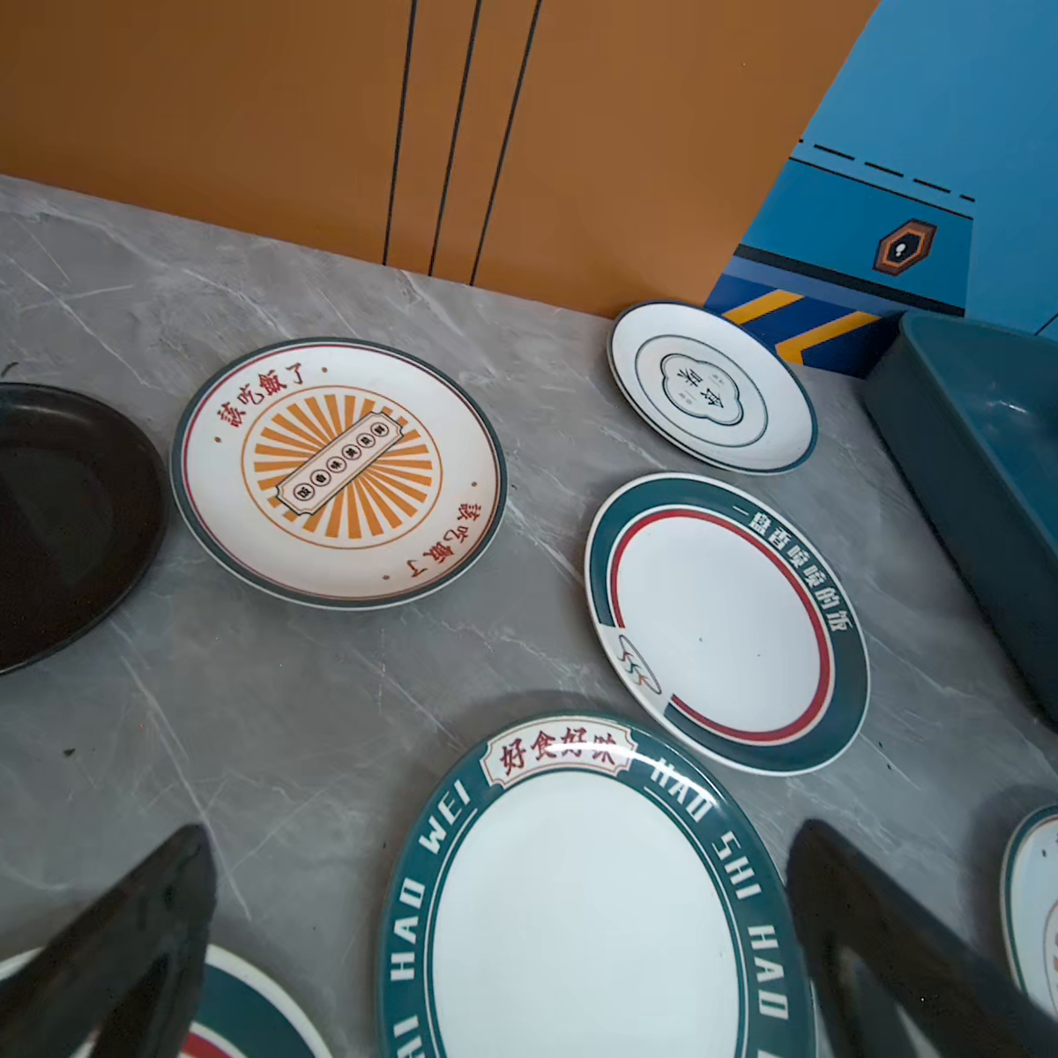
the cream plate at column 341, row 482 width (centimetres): 17.7
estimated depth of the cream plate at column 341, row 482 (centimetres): 33.5
